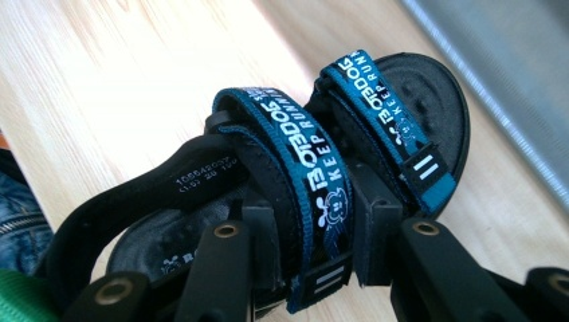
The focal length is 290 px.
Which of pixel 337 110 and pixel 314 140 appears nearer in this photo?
pixel 314 140

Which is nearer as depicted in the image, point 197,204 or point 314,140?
point 314,140

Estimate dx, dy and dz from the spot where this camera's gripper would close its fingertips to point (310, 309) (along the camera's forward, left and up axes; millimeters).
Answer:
(80, -9, -92)

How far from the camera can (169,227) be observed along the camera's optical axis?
100 mm

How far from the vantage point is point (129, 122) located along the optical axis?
0.212m

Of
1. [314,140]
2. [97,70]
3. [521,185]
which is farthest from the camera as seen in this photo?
[97,70]

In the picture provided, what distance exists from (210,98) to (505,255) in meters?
0.227

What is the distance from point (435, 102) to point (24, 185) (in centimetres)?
33.8

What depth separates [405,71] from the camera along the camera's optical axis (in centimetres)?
11.1

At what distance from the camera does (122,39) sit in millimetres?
220

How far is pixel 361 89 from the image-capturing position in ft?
0.284

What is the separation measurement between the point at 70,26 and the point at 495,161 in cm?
32.7

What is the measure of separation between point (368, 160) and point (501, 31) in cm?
19.6

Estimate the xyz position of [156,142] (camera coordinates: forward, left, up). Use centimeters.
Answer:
(20.9, 9.2, 1.3)

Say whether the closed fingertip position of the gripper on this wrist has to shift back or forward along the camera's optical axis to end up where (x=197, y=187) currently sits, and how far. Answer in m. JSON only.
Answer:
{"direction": "back", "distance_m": 0.021}

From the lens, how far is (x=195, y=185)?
0.090 metres

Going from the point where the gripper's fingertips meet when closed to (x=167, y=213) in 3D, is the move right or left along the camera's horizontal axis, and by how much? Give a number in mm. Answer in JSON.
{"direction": "left", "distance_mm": 48}

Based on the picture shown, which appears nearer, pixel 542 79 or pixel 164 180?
pixel 164 180

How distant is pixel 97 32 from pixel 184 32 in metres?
0.068

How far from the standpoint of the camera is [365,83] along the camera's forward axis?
0.087 m

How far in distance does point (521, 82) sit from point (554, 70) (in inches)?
0.96

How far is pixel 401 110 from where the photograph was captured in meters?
0.089

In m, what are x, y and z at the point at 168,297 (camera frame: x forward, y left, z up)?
(0.062, 0.025, -0.029)

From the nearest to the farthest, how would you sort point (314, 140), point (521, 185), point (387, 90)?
point (314, 140) → point (387, 90) → point (521, 185)

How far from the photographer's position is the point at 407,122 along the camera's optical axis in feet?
0.290

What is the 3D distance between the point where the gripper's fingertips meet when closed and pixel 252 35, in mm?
147

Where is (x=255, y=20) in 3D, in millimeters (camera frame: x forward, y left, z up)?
(217, 21, 104)
